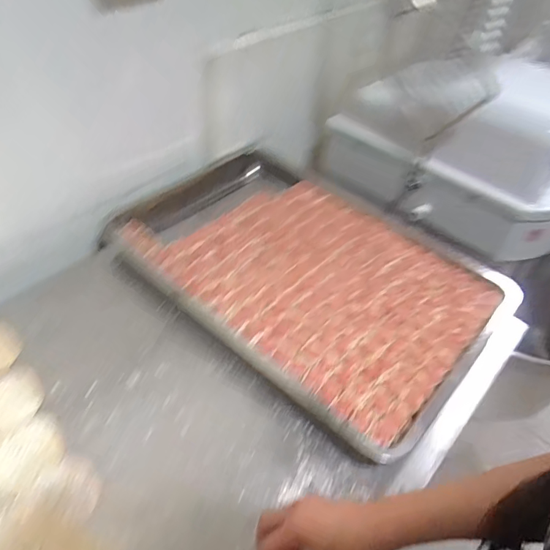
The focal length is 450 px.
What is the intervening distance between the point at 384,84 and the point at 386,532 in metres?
0.736

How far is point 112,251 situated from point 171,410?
307mm

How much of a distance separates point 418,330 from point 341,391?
0.519 ft

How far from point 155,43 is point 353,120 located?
417mm

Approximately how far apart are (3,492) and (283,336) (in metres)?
0.368

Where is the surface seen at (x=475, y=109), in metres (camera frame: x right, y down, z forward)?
(0.329, -0.271, 0.739)

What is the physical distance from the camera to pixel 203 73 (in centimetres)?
73.8

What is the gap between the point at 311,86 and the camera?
1.142m

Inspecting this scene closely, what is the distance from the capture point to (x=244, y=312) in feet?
2.131

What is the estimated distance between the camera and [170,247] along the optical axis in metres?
0.736

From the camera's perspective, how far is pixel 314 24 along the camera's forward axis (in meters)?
0.923

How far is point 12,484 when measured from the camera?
48.8 cm

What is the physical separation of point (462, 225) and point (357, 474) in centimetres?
55.6

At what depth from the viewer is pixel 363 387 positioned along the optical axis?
22.64 inches

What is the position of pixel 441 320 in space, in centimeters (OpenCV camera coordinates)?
(24.4, 6.7, 65.8)

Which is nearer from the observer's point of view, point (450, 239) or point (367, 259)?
point (367, 259)

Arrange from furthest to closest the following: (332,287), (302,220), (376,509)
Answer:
(302,220), (332,287), (376,509)

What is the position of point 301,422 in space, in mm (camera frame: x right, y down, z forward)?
(33, 184, 558)

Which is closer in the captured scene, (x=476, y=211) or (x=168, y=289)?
(x=168, y=289)

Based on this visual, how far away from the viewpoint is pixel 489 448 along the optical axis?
4.766ft

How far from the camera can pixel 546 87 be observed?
0.815 metres

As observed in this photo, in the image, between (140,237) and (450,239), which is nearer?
(140,237)

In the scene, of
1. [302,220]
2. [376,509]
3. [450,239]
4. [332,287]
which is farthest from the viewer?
[450,239]
